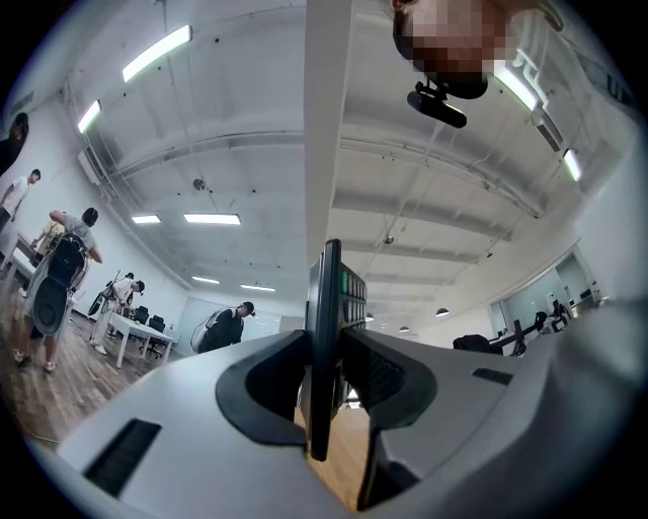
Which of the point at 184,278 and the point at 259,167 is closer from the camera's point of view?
the point at 259,167

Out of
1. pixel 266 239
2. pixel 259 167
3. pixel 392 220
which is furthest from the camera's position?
pixel 266 239

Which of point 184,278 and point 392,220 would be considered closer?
point 392,220

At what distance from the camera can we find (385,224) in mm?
3421

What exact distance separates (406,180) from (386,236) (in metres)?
1.131

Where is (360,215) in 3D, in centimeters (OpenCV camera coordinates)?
(88.0, -97.5, 338.9)

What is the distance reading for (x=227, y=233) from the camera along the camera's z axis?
412.5 centimetres

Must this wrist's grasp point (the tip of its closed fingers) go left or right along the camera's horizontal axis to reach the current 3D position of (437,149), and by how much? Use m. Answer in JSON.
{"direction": "right", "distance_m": 1.767}

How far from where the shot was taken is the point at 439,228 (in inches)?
134.77

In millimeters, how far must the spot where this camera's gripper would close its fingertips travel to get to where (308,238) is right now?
1539

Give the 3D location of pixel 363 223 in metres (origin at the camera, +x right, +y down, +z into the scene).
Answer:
(1.002, -0.832, 3.590)

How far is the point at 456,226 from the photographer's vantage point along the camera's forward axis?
3002 millimetres

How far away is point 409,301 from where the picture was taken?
6.538 m

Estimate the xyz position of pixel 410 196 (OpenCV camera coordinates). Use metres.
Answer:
(1.781, -1.251, 2.737)

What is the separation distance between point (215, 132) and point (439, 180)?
4.013 meters

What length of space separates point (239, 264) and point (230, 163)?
4.056m

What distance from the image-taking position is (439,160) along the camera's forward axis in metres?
1.780

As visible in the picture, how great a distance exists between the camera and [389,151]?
189.4cm

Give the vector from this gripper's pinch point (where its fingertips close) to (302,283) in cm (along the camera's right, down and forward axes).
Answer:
(-89.0, 105.3, 646.1)

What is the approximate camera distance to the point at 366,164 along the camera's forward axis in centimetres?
233.0

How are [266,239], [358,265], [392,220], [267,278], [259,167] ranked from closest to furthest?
[259,167] < [392,220] < [266,239] < [358,265] < [267,278]

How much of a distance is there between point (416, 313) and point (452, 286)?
261.4 cm

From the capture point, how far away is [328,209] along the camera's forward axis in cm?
128.7

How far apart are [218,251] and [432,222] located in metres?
6.623

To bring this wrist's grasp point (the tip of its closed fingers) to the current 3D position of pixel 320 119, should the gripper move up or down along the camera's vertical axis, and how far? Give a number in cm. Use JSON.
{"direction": "up", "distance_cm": 86.0}

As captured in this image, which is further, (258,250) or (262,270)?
(262,270)

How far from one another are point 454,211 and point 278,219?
421.5 centimetres
